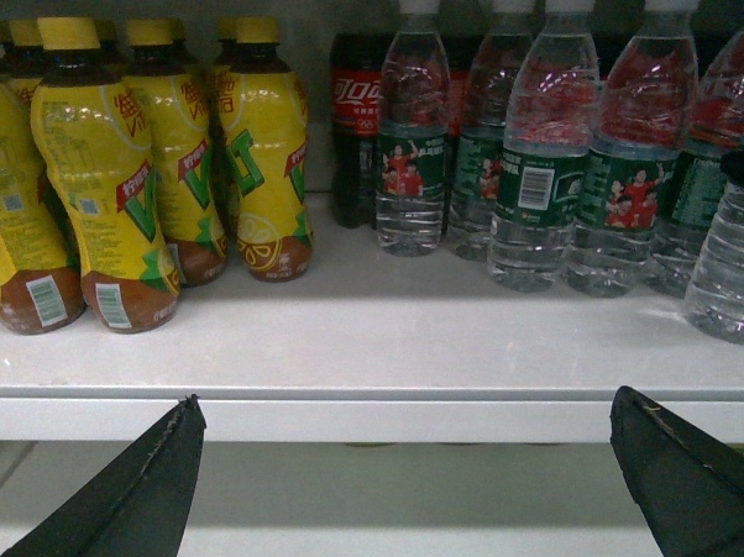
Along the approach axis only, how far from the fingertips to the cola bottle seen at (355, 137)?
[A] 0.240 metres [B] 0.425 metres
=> [B] 0.425 metres
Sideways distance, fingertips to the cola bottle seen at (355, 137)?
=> Left by 0.009 metres
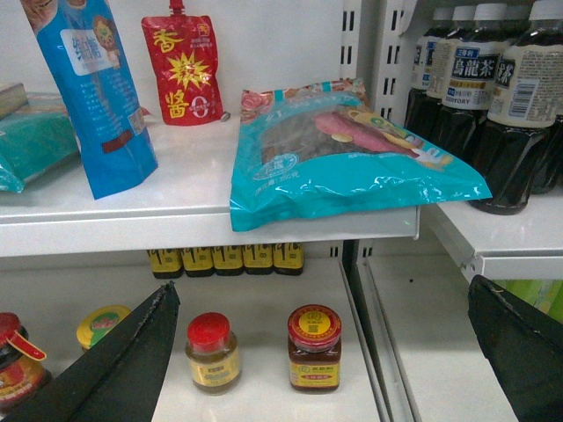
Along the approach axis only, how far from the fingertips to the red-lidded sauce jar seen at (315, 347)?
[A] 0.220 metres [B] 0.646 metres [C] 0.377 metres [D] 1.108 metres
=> [A] 0.220 metres
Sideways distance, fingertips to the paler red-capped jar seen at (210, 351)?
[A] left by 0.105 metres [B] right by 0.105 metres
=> [A] left by 0.105 metres
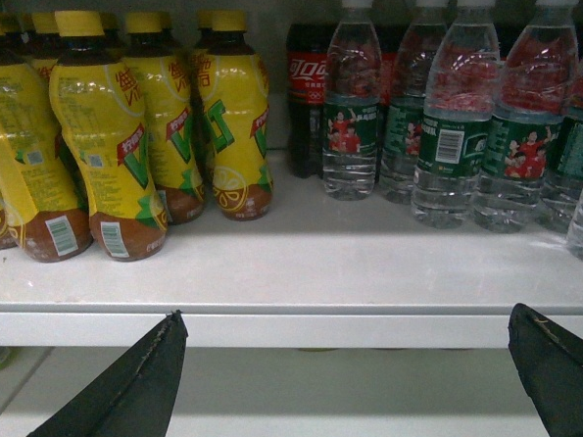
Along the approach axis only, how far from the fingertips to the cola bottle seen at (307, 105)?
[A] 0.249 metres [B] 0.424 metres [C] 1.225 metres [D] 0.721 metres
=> [B] 0.424 metres
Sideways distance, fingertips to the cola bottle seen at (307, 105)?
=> Left by 0.008 metres
